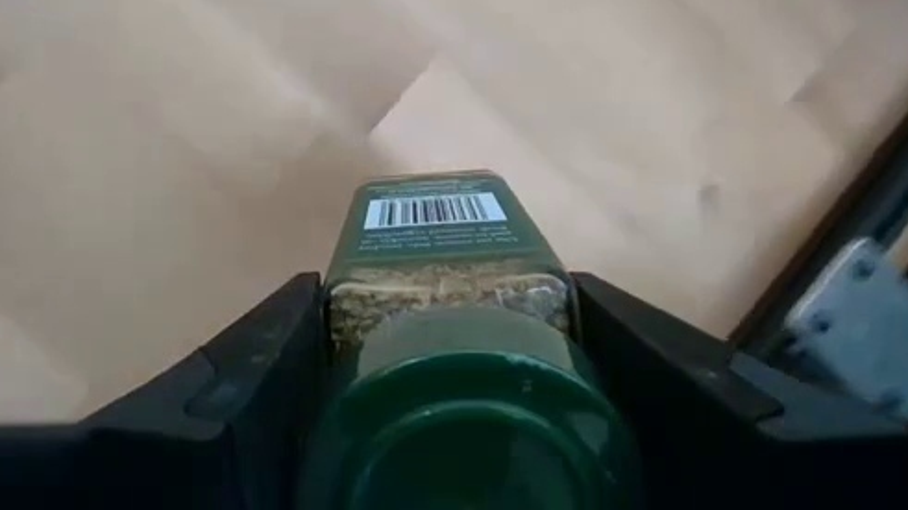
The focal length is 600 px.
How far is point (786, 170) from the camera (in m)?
0.277
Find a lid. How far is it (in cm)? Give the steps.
Position in the image: (470, 438)
Opposite edges: (322, 419), (618, 419)
Span in pixels = 618 - 322 = 296 px
Real span: about 3.5 cm
Distance from the camera = focal length * real span / span in pixels = 600 * 3.5 / 296 = 7.1 cm
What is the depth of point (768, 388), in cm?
6.4
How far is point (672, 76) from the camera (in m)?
0.262
